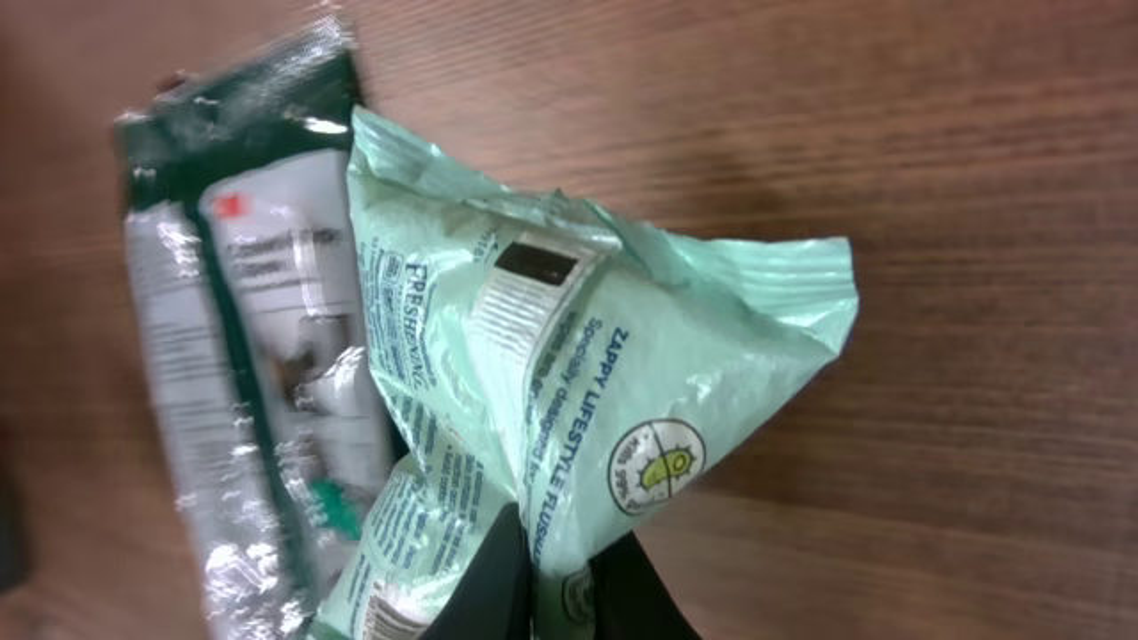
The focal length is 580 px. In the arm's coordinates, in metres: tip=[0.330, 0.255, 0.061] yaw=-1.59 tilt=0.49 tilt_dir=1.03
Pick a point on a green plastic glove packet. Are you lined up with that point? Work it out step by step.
Green plastic glove packet: at (594, 344)
Going straight down, the gripper lands at: (673, 402)
Error right in the image ≈ 0.010 m (as if seen from straight overhead; perspective puts the point's pixel left of the landing spot)
Error up in the image ≈ 0.035 m
Image right, in the arm's axes = (cos(yaw), sin(yaw)) = (cos(-1.59), sin(-1.59)) = (-0.019, -1.000)
Image up, in the arm's axes = (-sin(yaw), cos(yaw)) = (1.000, -0.019)
Move = error right * image right + error up * image up = 0.010 * (-0.019, -1.000) + 0.035 * (1.000, -0.019) = (0.035, -0.011) m
New position = tip + move = (0.330, 0.255) + (0.035, -0.011) = (0.365, 0.244) m
Length of the move = sqrt(0.035^2 + (-0.011)^2) = 0.037 m
Lined up (within 0.02 m)? 0.037 >= 0.02, so no
